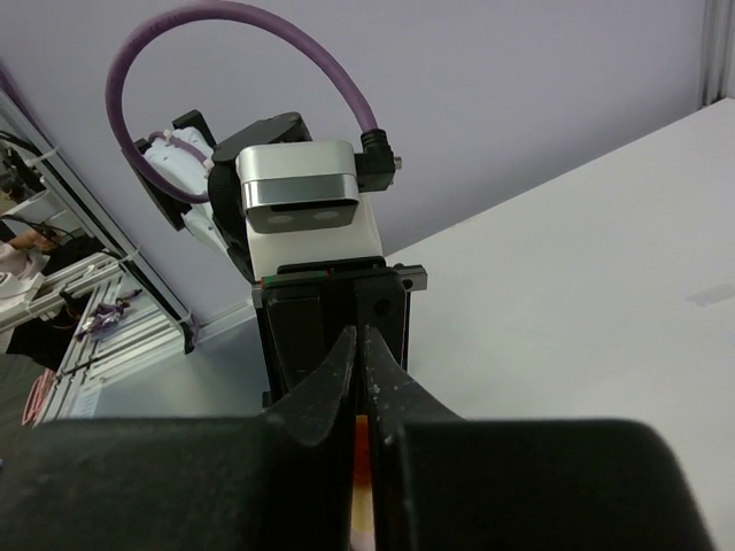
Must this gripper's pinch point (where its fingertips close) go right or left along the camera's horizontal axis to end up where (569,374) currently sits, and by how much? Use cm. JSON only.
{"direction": "right", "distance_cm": 21.8}

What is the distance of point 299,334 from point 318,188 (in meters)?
0.063

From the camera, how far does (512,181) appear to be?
81.1 centimetres

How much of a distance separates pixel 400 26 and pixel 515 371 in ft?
1.609

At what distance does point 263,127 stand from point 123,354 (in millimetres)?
719

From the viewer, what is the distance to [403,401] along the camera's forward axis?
0.087 meters

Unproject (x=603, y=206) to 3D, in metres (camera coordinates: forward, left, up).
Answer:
(0.659, -0.352, 0.104)

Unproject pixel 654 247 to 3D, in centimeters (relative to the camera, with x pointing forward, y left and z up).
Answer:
(56.5, -36.6, 3.7)

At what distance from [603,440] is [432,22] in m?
0.713

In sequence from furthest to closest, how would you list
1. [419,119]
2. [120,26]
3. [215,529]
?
[419,119]
[120,26]
[215,529]

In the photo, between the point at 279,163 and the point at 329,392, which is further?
the point at 279,163

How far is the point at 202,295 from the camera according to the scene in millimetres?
776

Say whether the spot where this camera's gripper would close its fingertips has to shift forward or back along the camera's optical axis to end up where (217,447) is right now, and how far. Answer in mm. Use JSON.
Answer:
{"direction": "back", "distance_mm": 116}

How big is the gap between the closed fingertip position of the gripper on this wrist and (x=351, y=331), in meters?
0.009

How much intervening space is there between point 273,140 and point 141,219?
54.1cm

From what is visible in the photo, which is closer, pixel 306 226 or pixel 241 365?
pixel 306 226

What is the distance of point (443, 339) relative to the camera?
0.576 meters

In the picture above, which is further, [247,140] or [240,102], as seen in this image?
[240,102]

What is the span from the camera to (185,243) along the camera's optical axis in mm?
719

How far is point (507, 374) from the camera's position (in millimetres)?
502

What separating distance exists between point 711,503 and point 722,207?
399mm

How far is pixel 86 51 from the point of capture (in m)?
0.555

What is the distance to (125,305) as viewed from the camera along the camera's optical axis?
94.8 centimetres

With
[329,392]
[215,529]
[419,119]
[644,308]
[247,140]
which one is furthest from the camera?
[419,119]

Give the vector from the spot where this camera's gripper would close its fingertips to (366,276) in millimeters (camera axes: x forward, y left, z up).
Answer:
(45, -2, 21)

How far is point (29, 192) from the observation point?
2.006 ft

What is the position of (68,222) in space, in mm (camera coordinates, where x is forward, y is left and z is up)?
(636, 425, 78)
